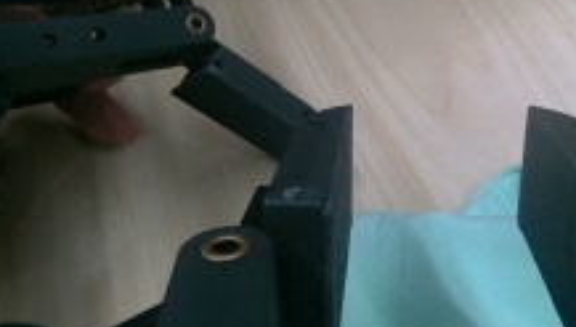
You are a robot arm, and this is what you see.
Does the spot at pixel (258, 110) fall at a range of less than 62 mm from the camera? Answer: no
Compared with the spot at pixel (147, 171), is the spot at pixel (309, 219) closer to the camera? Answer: yes
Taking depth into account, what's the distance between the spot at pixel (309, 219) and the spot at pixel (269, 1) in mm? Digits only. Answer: 152
